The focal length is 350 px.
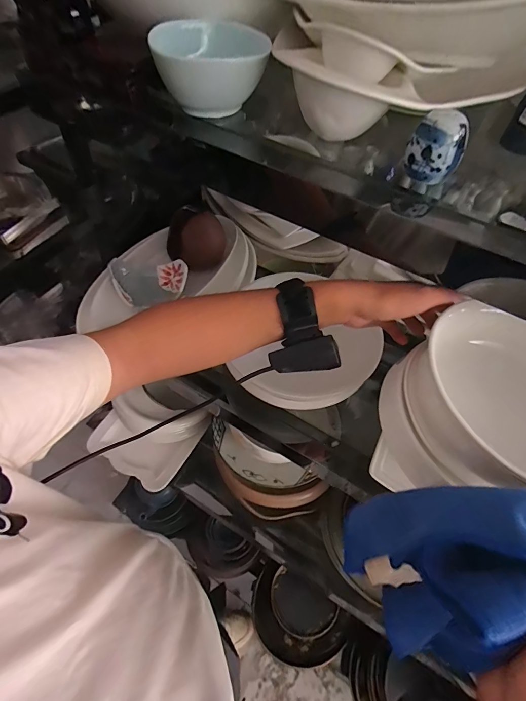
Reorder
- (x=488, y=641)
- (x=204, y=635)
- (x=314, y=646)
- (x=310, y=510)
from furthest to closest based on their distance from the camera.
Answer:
(x=314, y=646)
(x=310, y=510)
(x=204, y=635)
(x=488, y=641)

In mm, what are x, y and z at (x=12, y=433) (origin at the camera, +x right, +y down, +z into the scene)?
(-170, 57, 237)

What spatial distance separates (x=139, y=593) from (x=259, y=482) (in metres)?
0.376

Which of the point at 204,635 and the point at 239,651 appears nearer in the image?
the point at 204,635

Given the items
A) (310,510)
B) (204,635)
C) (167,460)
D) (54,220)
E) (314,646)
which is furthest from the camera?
(54,220)

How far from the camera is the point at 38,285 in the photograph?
1.481 meters

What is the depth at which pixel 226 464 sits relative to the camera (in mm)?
704

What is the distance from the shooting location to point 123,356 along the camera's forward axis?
330mm

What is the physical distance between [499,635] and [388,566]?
3.30 inches

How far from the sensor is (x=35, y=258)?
1320mm

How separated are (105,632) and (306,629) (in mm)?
1024

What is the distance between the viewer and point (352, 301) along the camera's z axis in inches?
13.37

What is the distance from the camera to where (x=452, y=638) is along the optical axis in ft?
0.838

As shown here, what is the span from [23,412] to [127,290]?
0.398 meters

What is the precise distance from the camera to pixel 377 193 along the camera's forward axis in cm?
35.6

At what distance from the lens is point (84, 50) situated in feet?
1.299

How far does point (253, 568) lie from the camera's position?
45.15 inches

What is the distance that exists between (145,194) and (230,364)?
892 millimetres

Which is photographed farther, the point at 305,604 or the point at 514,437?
the point at 305,604

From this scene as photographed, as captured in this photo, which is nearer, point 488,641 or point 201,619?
point 488,641

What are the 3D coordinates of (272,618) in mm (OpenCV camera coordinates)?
(28, 808, 1050)

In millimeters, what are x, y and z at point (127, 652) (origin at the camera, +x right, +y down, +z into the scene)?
(-94, 210, 242)

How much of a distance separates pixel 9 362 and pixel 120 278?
383 mm
